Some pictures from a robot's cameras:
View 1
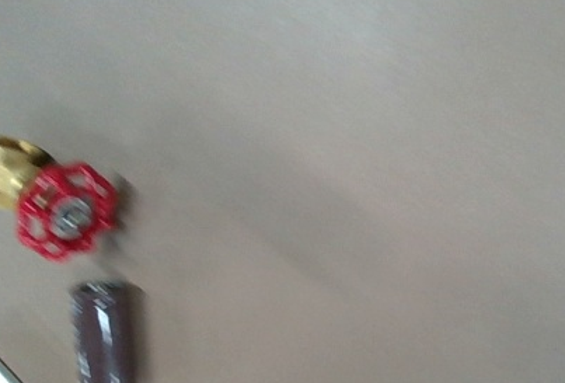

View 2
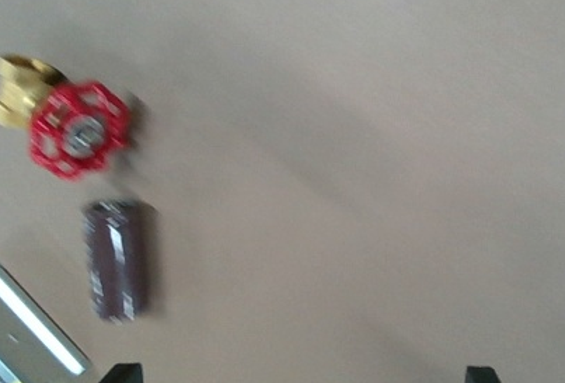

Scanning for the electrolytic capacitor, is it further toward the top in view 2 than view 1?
Yes.
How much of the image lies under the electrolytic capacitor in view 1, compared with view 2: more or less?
Less.
